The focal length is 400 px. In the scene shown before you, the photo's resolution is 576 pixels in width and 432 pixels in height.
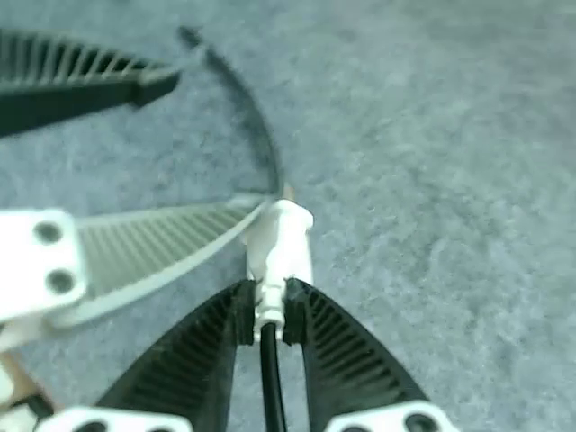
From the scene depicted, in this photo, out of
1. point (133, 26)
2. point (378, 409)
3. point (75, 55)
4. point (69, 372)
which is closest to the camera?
point (378, 409)

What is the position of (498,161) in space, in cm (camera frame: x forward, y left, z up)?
(21.8, -10.7, 2.9)

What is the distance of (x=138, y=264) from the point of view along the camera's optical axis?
0.318 ft

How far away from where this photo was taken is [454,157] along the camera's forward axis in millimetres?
218

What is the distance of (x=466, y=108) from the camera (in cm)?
22.1

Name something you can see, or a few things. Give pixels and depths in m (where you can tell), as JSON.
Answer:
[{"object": "grey carpet", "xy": [469, 180], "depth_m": 0.216}, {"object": "white plug", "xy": [279, 238]}]

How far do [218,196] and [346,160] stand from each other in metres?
0.071

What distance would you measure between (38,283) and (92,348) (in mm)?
147

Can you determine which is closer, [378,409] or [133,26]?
[378,409]

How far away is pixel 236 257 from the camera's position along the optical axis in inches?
8.25

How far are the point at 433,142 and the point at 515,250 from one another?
7.1cm

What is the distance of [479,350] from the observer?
0.206 m

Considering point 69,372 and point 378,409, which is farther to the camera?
point 69,372

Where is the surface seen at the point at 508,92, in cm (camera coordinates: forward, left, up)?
(22.3, -11.5, 6.8)

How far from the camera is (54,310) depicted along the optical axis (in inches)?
3.01

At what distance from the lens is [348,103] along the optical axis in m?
0.220

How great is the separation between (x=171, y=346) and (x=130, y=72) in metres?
0.077

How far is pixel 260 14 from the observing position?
22.5 centimetres
